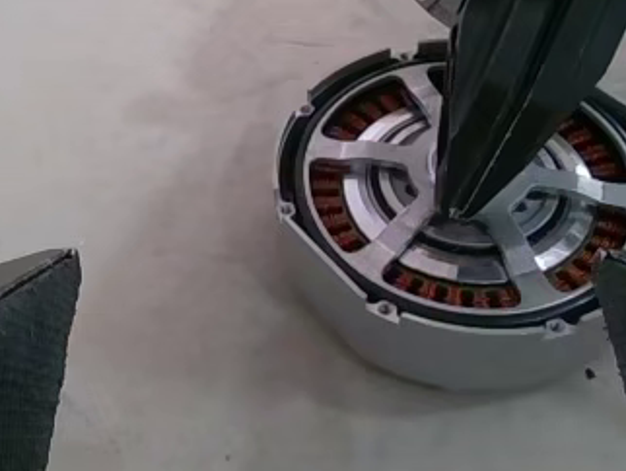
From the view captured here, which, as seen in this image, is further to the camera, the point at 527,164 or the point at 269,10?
the point at 269,10

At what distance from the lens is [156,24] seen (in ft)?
0.747

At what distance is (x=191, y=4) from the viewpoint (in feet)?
0.767

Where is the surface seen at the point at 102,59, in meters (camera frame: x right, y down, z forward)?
(-0.061, -0.051, 0.217)

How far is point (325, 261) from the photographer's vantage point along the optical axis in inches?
5.36

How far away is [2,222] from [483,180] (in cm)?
11.2

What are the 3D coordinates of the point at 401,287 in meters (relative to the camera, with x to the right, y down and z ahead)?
(0.016, 0.009, 0.138)

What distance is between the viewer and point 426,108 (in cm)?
15.9

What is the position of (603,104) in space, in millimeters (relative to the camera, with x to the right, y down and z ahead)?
(61, -28, 162)

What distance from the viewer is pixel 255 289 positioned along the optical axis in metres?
0.169

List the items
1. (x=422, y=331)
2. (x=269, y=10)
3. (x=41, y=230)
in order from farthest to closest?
(x=269, y=10) > (x=41, y=230) > (x=422, y=331)

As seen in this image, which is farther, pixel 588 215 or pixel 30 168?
pixel 30 168

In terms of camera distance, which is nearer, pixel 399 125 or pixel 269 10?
pixel 399 125

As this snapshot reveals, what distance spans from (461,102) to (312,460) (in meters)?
0.072

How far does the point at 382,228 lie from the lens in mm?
145

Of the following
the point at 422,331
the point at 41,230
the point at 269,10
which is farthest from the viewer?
the point at 269,10

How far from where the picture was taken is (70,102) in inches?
8.11

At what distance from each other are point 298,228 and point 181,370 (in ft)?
0.135

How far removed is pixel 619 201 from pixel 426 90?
44 millimetres

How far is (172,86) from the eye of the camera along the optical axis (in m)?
0.210

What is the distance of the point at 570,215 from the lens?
14.7 centimetres

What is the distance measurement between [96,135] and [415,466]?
11.6 centimetres

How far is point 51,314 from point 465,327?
0.224ft
